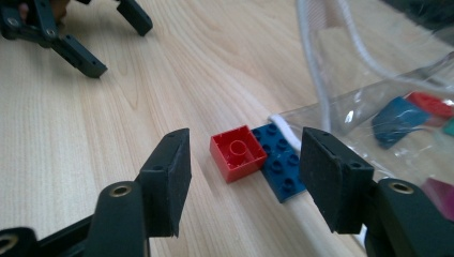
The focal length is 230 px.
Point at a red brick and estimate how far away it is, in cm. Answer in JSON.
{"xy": [239, 153], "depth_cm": 18.2}
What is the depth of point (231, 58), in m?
0.274
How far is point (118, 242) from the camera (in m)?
0.049
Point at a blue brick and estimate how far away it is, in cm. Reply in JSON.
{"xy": [281, 163], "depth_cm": 17.9}
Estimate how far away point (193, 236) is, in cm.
15.3
